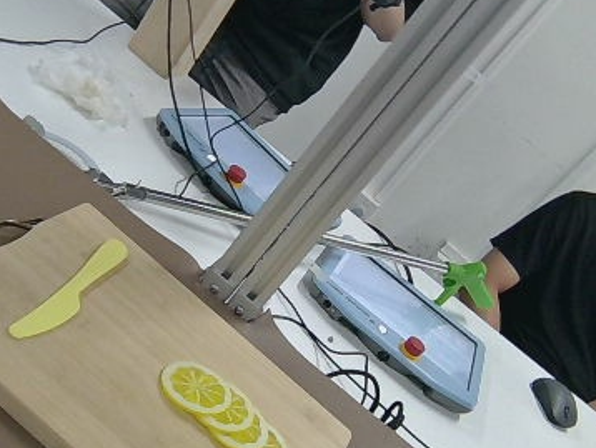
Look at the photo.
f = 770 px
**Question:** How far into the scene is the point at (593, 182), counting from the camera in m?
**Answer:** Approx. 2.49 m

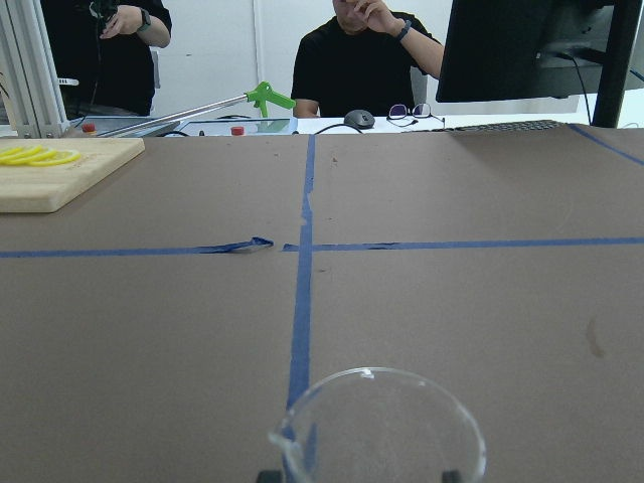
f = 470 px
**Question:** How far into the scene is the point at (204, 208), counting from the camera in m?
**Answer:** Approx. 0.44 m

